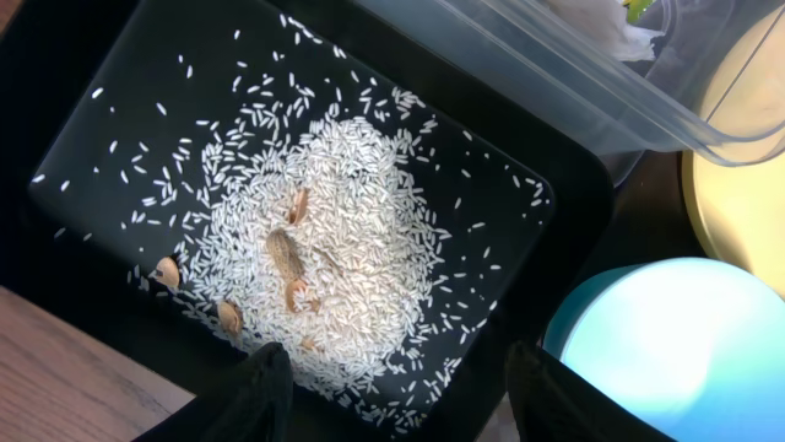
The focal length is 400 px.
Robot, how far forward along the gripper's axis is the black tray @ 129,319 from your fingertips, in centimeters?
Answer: 8.1 cm
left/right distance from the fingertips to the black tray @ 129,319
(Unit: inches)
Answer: Left: 5.1 in
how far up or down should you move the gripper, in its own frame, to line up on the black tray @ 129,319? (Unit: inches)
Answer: Down: 2.2 in
